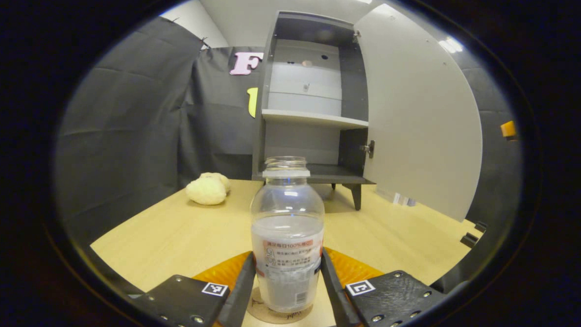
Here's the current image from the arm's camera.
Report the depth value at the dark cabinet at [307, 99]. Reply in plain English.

67.8 centimeters.

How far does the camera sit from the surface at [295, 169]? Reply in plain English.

12.6 centimeters, roughly.

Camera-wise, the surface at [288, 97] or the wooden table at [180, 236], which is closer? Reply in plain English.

The wooden table at [180, 236].

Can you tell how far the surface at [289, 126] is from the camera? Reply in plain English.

Roughly 63.8 centimeters from the viewpoint.

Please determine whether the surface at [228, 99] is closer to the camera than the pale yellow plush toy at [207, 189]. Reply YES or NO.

NO.

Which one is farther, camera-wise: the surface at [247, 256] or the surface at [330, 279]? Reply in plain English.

The farther one is the surface at [247, 256].

